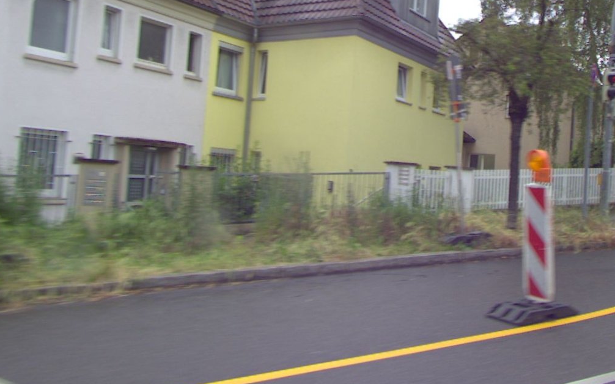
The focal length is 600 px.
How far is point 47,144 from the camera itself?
14.1 m

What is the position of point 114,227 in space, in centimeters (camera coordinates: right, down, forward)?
(-249, 43, 832)

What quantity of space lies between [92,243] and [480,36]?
6.33 meters

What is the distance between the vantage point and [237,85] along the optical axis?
726 inches

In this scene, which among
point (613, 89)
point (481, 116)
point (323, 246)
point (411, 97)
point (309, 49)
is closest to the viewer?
point (323, 246)

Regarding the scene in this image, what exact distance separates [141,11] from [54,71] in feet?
9.10

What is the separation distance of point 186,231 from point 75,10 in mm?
8073

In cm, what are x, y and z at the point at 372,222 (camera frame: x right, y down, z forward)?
(101, 45, 920)

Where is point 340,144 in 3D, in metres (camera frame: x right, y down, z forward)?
(0.91, -1.26, 16.54)

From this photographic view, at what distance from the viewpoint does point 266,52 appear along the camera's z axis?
59.4 feet

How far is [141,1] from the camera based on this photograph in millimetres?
15508

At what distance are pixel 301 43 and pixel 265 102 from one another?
82.1 inches

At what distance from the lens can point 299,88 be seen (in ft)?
57.1

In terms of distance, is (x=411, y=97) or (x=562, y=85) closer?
(x=562, y=85)

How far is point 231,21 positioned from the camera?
17780 millimetres

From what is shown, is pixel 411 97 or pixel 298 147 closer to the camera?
pixel 298 147

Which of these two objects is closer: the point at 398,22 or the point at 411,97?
the point at 398,22

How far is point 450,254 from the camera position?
8462 millimetres

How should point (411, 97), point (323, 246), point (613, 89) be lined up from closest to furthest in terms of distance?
point (323, 246)
point (613, 89)
point (411, 97)

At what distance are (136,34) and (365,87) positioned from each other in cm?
621

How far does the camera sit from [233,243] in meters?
9.20

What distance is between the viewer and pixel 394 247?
8.35 metres

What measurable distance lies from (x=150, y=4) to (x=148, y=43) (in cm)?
286
